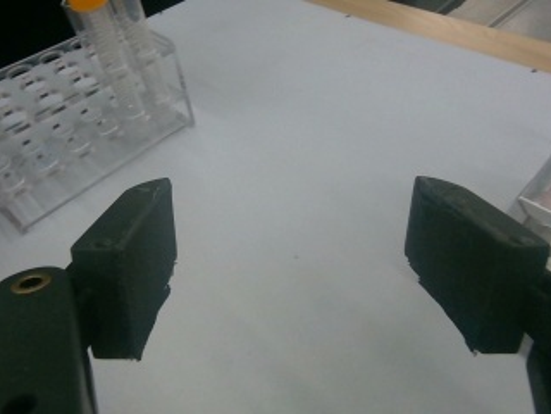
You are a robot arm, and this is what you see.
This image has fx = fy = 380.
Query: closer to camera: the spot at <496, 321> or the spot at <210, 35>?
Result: The spot at <496, 321>
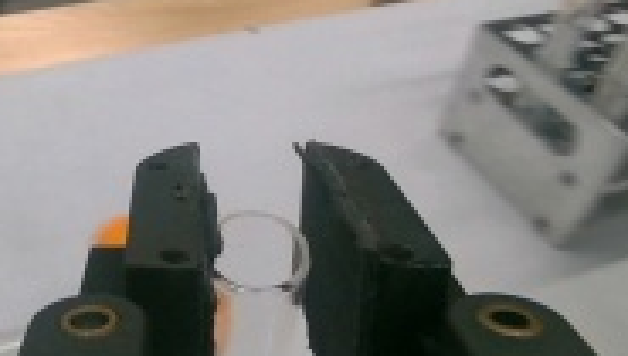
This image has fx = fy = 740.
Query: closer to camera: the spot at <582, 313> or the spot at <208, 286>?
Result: The spot at <208, 286>
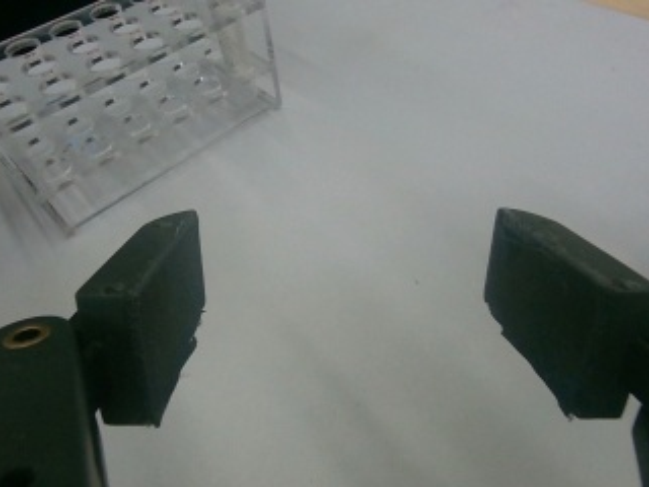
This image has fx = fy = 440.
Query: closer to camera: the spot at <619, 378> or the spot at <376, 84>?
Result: The spot at <619, 378>
